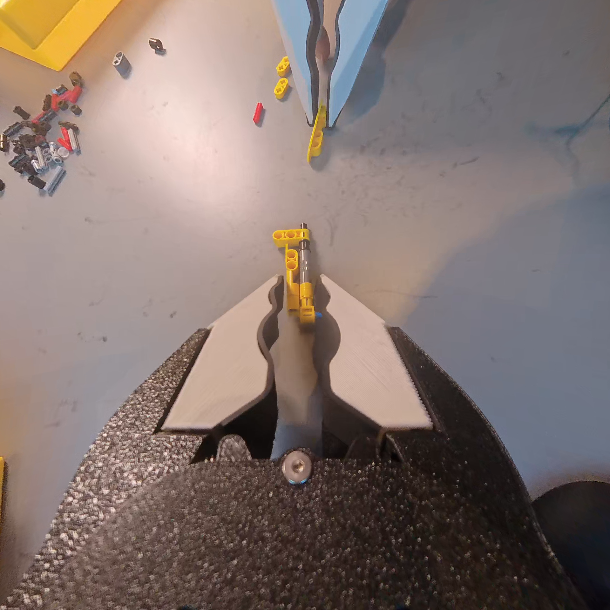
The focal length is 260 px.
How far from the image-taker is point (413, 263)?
15.6 centimetres

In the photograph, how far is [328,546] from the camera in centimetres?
4.2

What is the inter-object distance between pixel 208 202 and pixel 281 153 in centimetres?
6.5

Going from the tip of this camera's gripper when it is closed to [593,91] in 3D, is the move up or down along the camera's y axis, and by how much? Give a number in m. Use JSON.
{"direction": "up", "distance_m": 0.122}

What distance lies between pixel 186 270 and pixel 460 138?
8.09 inches

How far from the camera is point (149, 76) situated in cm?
22.6

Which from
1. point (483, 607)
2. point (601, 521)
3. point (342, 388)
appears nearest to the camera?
point (483, 607)

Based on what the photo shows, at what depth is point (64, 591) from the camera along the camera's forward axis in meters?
0.038

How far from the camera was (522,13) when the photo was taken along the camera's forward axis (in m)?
0.184

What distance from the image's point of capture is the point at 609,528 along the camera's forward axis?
0.340ft

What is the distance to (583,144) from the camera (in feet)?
0.515

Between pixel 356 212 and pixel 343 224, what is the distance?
0.040 feet

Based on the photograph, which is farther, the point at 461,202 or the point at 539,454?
the point at 461,202

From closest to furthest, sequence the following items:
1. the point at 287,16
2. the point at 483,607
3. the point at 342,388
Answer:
the point at 483,607
the point at 342,388
the point at 287,16

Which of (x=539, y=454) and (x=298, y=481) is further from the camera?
(x=539, y=454)

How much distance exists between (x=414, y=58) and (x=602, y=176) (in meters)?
0.148

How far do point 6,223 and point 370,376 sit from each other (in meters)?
0.310

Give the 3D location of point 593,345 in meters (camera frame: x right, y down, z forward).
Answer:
(0.149, 0.021, 0.133)

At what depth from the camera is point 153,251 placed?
0.606ft

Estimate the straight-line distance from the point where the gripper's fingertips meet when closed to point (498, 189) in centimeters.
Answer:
13.3

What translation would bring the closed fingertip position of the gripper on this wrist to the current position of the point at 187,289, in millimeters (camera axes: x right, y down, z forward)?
(-80, 4, 22)

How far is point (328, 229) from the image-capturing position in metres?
0.170

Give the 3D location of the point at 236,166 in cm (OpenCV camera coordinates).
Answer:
(-5.1, -10.3, 19.1)

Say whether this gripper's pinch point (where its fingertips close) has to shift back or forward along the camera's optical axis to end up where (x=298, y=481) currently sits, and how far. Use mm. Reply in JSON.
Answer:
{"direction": "back", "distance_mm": 101}

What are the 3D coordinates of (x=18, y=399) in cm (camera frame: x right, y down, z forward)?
(-19.3, 6.3, 17.2)

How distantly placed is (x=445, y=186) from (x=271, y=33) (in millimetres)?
201
